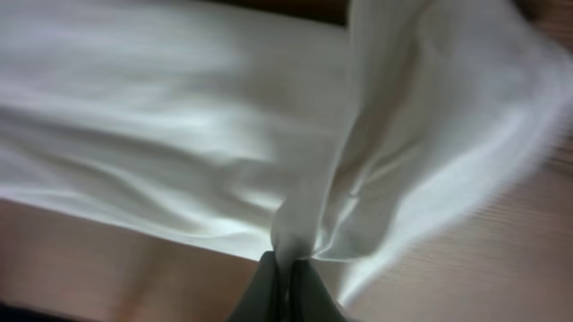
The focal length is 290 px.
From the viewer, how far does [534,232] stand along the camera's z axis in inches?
6.25

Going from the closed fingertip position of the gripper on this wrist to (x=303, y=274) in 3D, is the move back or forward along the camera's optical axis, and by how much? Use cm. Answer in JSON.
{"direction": "back", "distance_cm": 2.0}

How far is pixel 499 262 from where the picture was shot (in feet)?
0.58

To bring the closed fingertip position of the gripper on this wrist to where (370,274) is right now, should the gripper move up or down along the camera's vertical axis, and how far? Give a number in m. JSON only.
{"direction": "down", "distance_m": 0.042}

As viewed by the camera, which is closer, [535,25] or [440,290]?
[535,25]

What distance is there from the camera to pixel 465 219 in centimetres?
16.1

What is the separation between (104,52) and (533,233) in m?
0.24

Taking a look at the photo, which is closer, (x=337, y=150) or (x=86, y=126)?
(x=337, y=150)

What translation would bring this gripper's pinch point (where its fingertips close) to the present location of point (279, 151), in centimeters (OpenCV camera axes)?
(-0.2, -3.9, 5.9)

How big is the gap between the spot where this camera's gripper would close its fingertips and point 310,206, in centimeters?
7.3

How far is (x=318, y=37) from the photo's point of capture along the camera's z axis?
122mm

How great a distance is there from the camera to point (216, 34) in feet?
0.42

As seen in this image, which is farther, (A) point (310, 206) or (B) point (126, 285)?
(B) point (126, 285)

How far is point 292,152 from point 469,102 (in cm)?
8.2

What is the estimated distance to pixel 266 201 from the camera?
0.574 ft

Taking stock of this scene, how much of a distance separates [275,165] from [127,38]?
9.4 centimetres

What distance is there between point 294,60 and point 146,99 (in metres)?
0.08

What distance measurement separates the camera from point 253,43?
0.13 metres

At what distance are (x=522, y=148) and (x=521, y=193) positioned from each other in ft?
0.10

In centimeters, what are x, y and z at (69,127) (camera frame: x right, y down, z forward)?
(-12.7, -1.9, 17.0)

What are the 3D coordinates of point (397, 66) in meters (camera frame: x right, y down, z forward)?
(0.048, -0.039, 0.121)

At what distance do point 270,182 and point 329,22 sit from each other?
0.09m

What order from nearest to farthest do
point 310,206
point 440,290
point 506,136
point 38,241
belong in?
point 506,136 → point 310,206 → point 440,290 → point 38,241

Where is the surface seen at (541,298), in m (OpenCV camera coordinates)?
(0.168, 0.091, 0.189)

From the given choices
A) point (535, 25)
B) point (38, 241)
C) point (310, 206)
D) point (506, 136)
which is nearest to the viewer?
point (535, 25)

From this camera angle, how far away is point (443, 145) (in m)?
0.13

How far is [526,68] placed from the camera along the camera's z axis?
0.11m
